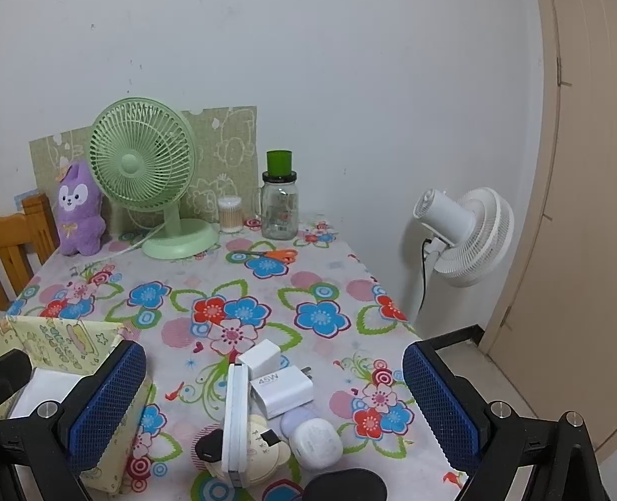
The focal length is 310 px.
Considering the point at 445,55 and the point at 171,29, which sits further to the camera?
the point at 445,55

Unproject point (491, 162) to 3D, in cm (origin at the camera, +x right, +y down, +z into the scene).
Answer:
(65.0, -30.4, 90.8)

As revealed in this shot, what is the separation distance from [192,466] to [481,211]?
0.820 meters

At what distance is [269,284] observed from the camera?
1.691ft

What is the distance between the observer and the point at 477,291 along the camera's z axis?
1198 mm

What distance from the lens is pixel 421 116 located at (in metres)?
0.773

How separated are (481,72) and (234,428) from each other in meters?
1.088

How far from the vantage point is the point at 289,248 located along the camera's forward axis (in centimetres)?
63.7

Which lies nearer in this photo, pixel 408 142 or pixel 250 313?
pixel 250 313

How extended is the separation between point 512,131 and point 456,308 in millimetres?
764

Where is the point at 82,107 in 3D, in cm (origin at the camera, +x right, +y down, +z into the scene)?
(-52.3, -34.6, 52.1)

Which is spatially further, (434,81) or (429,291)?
(429,291)

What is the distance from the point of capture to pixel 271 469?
0.755 feet

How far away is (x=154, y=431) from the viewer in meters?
0.253

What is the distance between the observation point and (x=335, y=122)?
28.55 inches

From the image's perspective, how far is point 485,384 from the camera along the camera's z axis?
44.78 inches

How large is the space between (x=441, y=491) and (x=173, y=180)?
0.576 meters

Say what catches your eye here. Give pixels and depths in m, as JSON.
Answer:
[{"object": "smaller white charger", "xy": [260, 358], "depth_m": 0.321}, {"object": "black oval case", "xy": [345, 495], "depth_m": 0.198}, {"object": "white earbud case", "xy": [317, 442], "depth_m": 0.241}]
